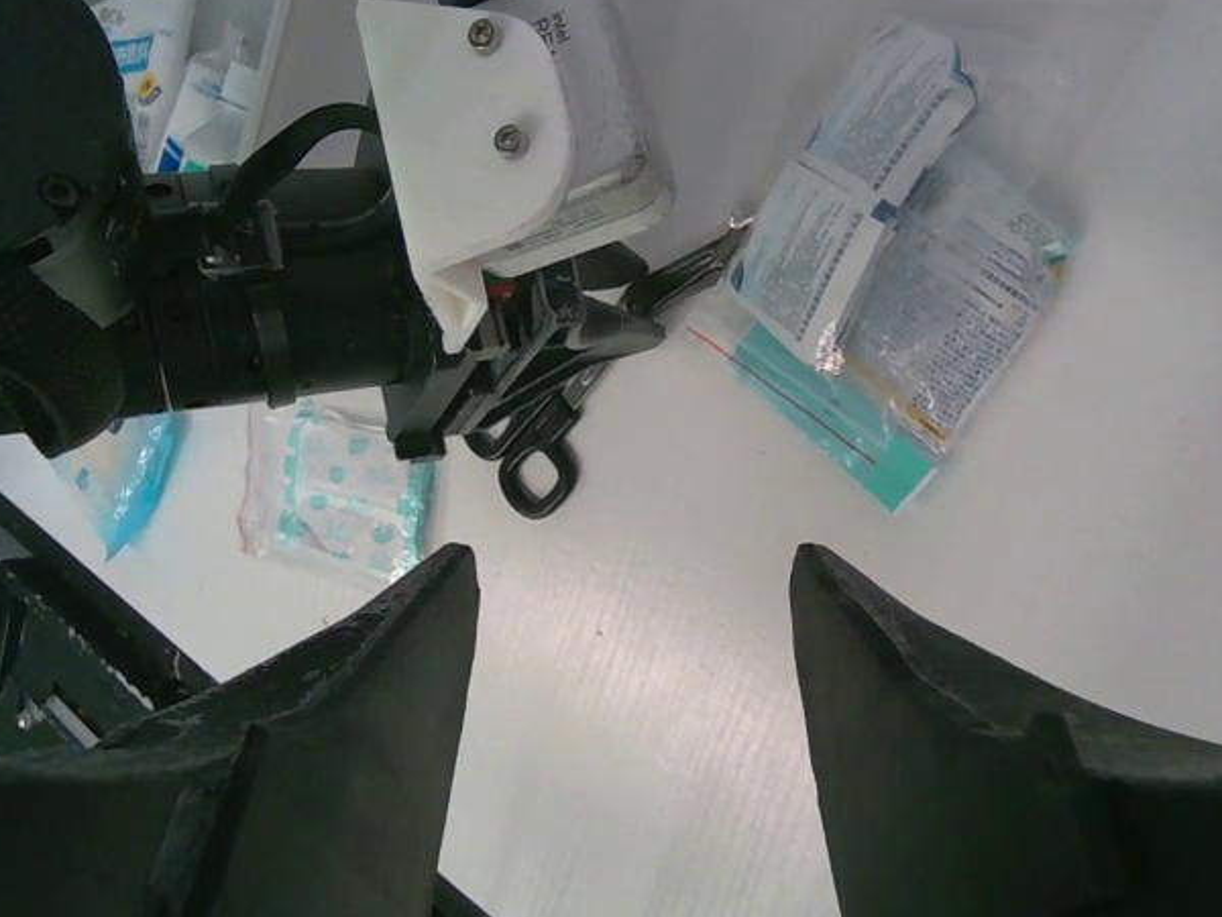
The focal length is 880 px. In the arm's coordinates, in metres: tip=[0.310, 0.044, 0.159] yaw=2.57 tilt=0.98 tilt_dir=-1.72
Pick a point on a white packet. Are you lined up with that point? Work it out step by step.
White packet: at (147, 17)
Where the gripper would land if it went straight down: (883, 502)
Error right in the image ≈ -0.354 m
Error up in the image ≈ 0.227 m
Image right, in the arm's axes = (cos(yaw), sin(yaw)) = (cos(2.57), sin(2.57)) = (-0.841, 0.541)
Image up, in the arm's axes = (-sin(yaw), cos(yaw)) = (-0.541, -0.841)
Move = error right × image right + error up × image up = -0.354 × (-0.841, 0.541) + 0.227 × (-0.541, -0.841) = (0.175, -0.382) m
New position = tip + move = (0.310, 0.044) + (0.175, -0.382) = (0.485, -0.338) m
Length of the move = √(0.175² + (-0.382)²) = 0.420 m
Lined up (within 0.02 m)? 0.420 ≥ 0.02, so no
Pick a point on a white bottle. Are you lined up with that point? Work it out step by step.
White bottle: at (212, 145)
Where the gripper would land if it went straight down: (883, 502)
Error right in the image ≈ -0.273 m
Error up in the image ≈ 0.145 m
Image right, in the arm's axes = (cos(yaw), sin(yaw)) = (cos(2.57), sin(2.57)) = (-0.841, 0.541)
Image up, in the arm's axes = (-sin(yaw), cos(yaw)) = (-0.541, -0.841)
Move = error right × image right + error up × image up = -0.273 × (-0.841, 0.541) + 0.145 × (-0.541, -0.841) = (0.151, -0.270) m
New position = tip + move = (0.310, 0.044) + (0.151, -0.270) = (0.461, -0.226) m
Length of the move = √(0.151² + (-0.270)²) = 0.309 m
Lined up (within 0.02 m)? 0.309 ≥ 0.02, so no
